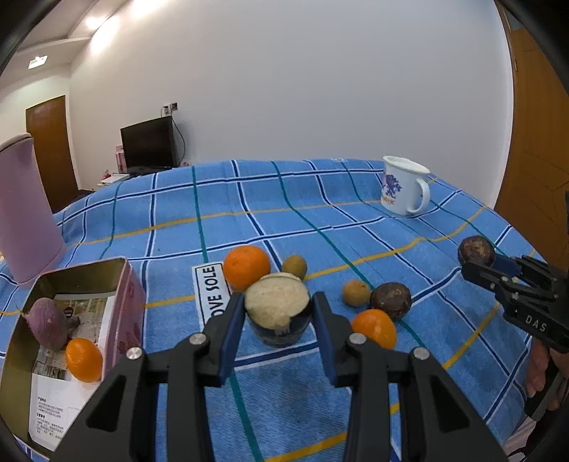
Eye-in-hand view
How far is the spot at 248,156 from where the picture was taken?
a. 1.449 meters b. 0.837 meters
a

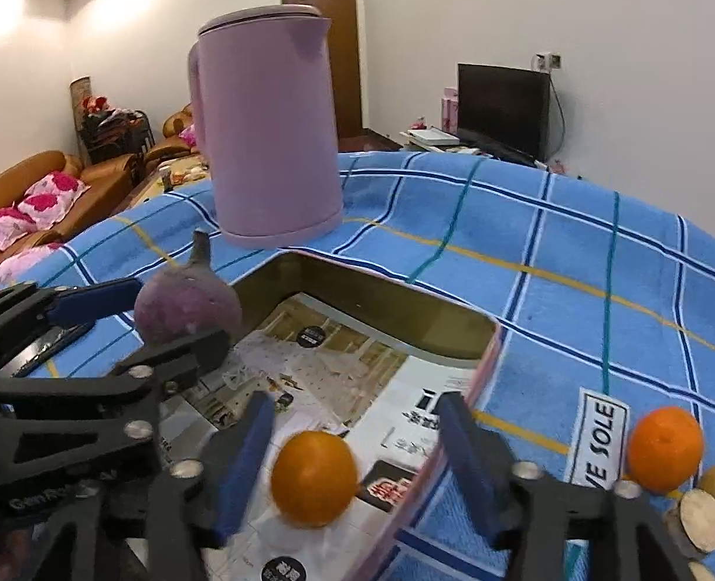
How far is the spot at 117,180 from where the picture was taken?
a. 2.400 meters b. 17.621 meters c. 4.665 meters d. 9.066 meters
a

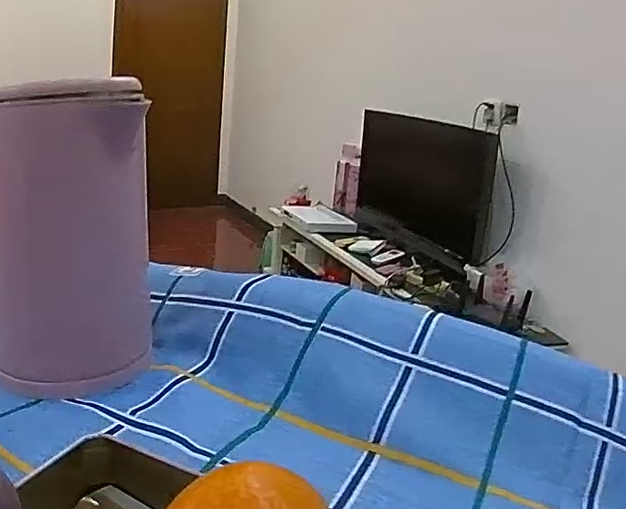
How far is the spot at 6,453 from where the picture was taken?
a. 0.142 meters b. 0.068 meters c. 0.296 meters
c

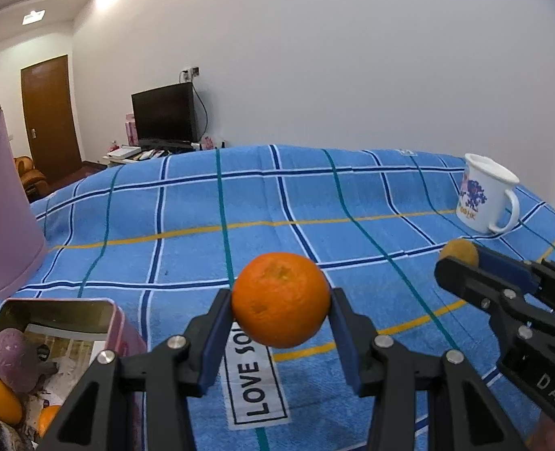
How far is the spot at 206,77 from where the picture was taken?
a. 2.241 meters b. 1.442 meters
b

